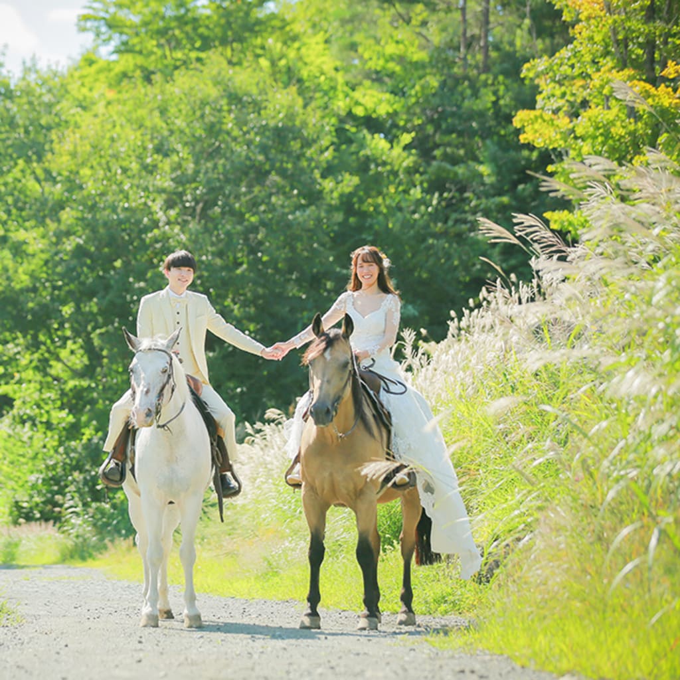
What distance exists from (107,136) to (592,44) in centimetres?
2784

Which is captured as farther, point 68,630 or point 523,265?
point 523,265

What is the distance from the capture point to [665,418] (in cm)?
1340

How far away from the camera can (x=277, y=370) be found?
60344 mm

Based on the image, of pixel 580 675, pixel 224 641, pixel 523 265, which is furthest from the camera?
pixel 523 265

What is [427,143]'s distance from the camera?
75562 mm

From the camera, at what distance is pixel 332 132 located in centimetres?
6919

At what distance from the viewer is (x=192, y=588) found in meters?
19.3

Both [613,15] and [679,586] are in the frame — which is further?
[613,15]

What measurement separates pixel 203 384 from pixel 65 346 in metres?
42.4

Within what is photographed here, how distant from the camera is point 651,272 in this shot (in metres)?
15.9

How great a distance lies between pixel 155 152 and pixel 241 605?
39.1m

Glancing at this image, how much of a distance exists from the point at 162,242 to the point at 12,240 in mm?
5264

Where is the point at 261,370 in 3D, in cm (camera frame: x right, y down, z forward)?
(-200, 79, 6034)

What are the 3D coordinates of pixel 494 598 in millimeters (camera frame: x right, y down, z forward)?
(1115, 1868, 17109)

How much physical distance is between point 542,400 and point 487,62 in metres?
55.3

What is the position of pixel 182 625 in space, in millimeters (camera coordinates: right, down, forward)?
(-1282, 2334, 19344)

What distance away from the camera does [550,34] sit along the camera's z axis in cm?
6994

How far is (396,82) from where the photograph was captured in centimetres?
7556

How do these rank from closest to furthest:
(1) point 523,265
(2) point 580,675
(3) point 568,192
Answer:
(2) point 580,675
(3) point 568,192
(1) point 523,265

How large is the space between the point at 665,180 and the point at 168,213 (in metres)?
43.9

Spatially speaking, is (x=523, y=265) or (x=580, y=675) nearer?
(x=580, y=675)

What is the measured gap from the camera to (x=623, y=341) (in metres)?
15.7
